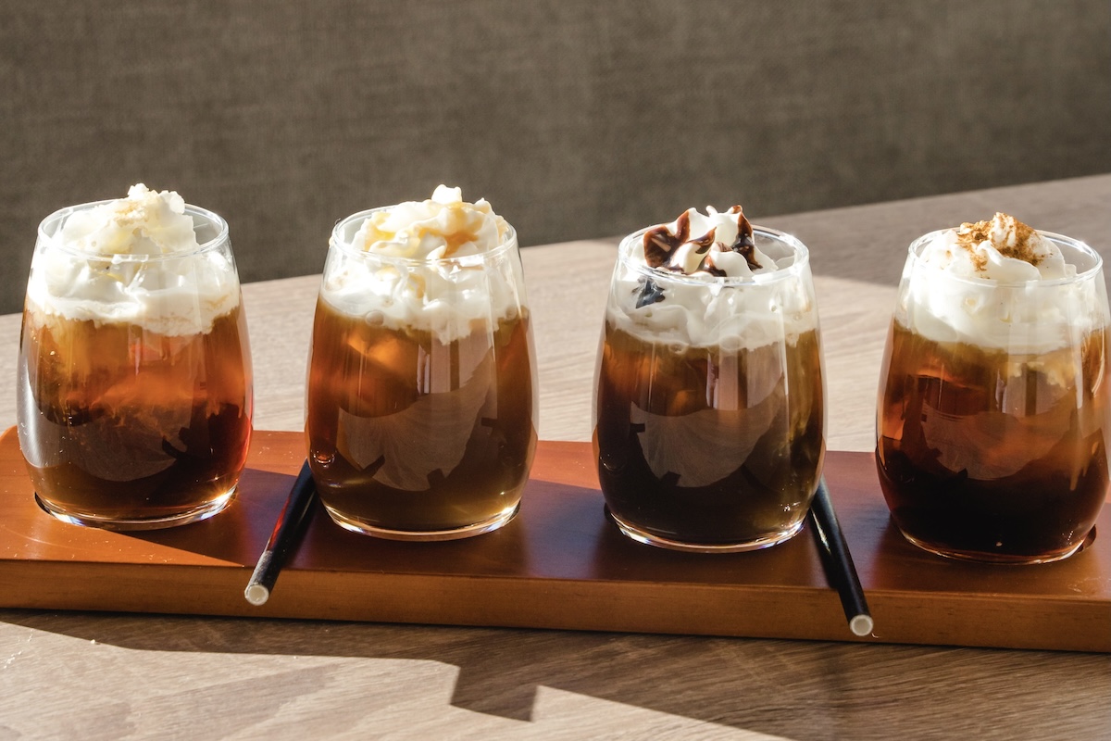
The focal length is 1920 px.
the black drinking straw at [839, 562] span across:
0.008 m
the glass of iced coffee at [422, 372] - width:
0.066 m
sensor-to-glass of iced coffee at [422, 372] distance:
0.560 m
